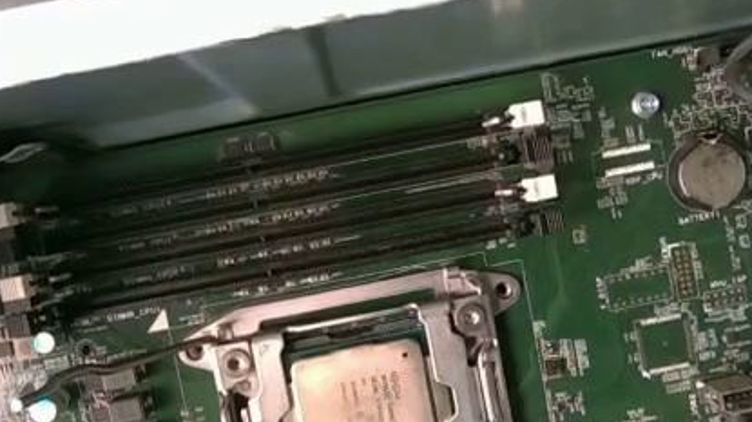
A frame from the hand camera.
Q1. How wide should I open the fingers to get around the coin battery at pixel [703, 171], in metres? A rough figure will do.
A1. Probably around 0.02 m.

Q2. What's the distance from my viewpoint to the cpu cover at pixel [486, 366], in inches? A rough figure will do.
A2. Looks like 8 in.

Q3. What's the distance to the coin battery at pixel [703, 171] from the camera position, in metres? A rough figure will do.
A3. The camera is 0.21 m from the coin battery at pixel [703, 171].

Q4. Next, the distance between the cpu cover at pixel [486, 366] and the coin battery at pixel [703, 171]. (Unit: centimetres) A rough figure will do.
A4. 9 cm or so.

